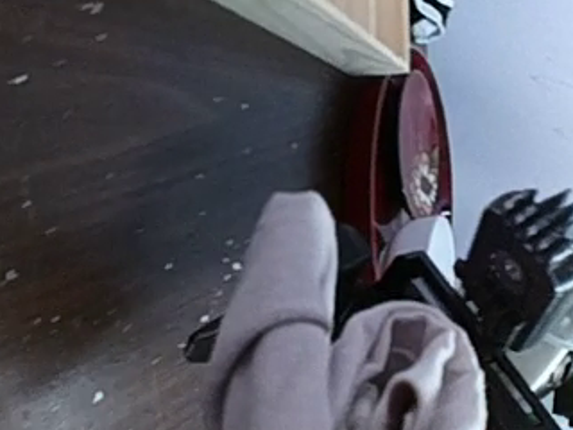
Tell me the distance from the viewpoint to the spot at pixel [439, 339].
9 cm.
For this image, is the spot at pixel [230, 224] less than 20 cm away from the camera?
No.
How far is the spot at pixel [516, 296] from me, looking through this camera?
18 cm.
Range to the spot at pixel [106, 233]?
25 cm.
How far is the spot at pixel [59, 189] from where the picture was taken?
22 cm.
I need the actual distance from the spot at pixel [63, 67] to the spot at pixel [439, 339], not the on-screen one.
19 cm.
